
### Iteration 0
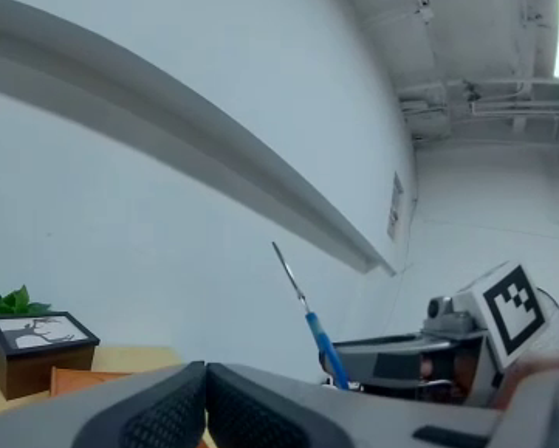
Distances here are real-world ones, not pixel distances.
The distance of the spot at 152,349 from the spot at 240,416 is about seventy-five centimetres.
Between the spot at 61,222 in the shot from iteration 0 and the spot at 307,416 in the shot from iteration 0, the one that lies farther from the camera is the spot at 61,222 in the shot from iteration 0.

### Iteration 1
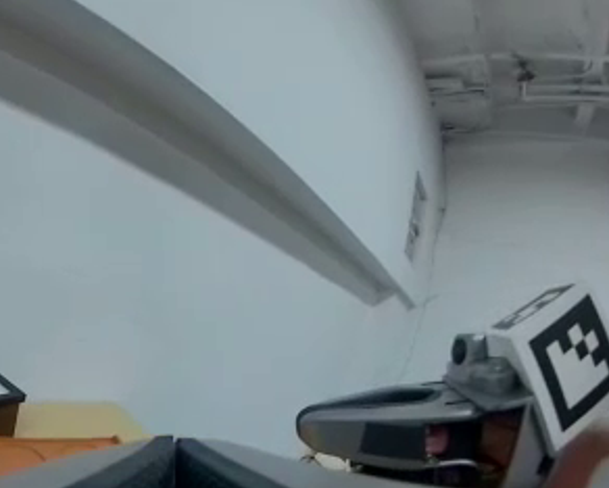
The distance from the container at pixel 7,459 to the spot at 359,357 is two hundred nine centimetres.
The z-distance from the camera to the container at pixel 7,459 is twenty-two centimetres.
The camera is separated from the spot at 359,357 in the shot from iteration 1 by two hundred eleven centimetres.
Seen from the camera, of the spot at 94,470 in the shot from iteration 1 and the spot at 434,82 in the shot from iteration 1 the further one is the spot at 434,82 in the shot from iteration 1.
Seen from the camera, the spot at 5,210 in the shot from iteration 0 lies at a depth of thirty-one centimetres.
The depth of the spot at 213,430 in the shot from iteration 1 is ninety-eight centimetres.
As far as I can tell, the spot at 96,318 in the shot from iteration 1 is fifty-eight centimetres from the camera.
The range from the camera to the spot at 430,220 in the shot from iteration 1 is two hundred eighty-two centimetres.
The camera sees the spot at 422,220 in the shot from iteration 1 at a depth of two hundred fifty-six centimetres.
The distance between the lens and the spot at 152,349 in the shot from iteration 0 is sixty-two centimetres.
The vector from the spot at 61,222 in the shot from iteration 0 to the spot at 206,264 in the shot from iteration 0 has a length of forty-nine centimetres.
